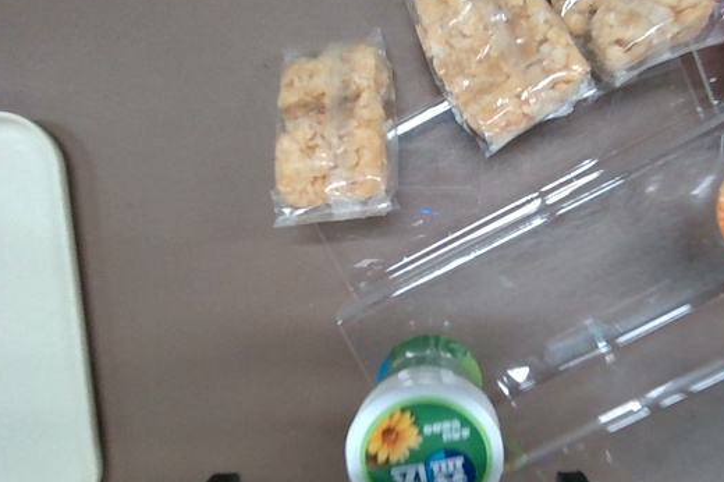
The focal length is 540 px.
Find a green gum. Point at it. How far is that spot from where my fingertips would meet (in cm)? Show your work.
Where the fingertips would meet: pixel (404, 477), depth: about 15.5 cm
Green gum: pixel (425, 450), depth: about 18.3 cm
Forward = object depth - fingertip depth = 18.3 - 15.5 = 2.8 cm
Right of the fingertips: about 0.5 cm
Down from the fingertips: about 0.0 cm
Distance = sqrt(forward^2 + right^2 + down^2) = sqrt(2.8^2 + 0.5^2 + 0.0^2) = 2.8 cm
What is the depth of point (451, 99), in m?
0.303
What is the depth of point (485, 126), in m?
0.290
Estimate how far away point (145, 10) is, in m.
0.327
